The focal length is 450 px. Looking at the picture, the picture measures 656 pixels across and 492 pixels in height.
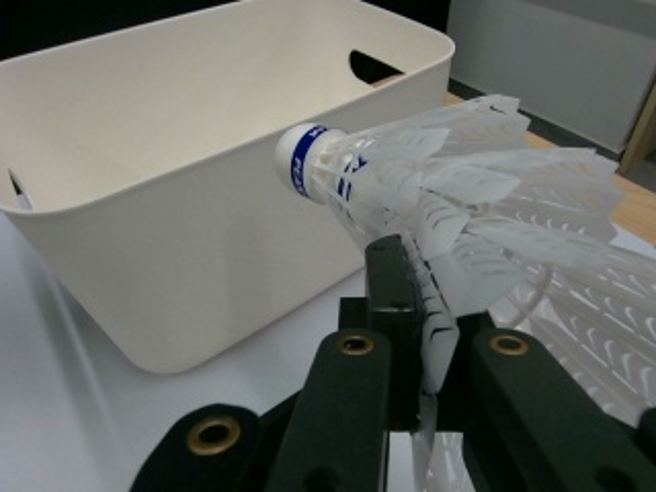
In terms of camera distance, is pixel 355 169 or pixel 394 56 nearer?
pixel 355 169

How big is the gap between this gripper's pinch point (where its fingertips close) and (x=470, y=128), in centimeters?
6.0

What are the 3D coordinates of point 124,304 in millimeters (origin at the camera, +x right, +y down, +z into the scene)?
(-99, 29, 228)

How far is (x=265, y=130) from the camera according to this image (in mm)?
414

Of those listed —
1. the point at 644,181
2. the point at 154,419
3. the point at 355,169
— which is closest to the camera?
the point at 355,169

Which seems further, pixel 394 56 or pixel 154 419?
pixel 394 56

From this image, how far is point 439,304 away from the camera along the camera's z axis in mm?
82

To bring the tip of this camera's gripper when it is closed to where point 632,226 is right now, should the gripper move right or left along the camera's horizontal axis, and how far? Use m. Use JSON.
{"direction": "right", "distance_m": 0.253}

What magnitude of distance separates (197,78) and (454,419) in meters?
0.348

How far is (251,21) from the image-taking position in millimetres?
355

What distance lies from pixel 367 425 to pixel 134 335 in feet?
0.740

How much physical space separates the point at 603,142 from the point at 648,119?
14.1 centimetres

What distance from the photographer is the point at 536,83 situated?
1.397m

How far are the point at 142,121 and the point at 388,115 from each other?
0.666ft

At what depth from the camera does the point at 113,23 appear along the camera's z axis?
2.942 feet

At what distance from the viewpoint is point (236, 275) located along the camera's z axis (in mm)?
254

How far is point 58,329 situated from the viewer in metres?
0.327

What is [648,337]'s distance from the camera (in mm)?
91

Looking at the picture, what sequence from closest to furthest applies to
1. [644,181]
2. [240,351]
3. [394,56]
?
[240,351]
[394,56]
[644,181]

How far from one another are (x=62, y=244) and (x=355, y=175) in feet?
0.437

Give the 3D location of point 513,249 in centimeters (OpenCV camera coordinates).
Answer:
(4.3, 0.1, 10.1)

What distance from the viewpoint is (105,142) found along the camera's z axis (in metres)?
0.342

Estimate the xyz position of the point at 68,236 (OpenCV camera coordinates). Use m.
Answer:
(-0.103, -0.004, 0.188)

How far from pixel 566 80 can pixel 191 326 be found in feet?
4.741

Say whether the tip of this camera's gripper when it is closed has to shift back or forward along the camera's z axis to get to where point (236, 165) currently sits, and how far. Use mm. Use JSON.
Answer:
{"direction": "forward", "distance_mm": 97}

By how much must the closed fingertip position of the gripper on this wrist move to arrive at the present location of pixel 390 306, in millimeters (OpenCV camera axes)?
(-8, 4, -34)

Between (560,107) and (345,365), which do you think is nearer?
(345,365)
